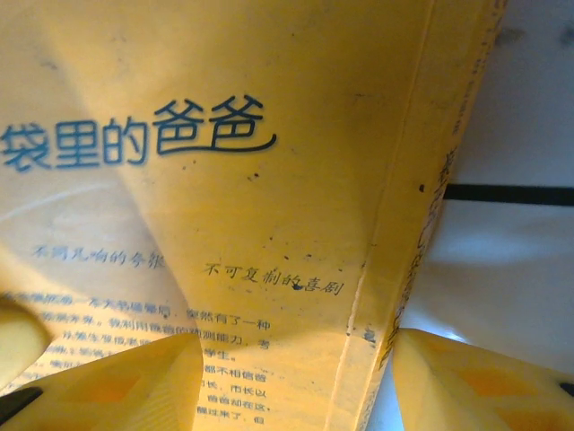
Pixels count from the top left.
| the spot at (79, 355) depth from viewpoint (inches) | 4.0 |
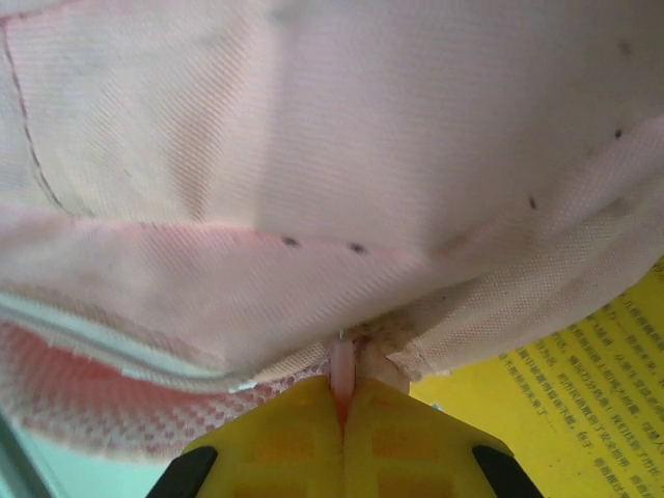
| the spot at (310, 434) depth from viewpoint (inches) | 2.7 |
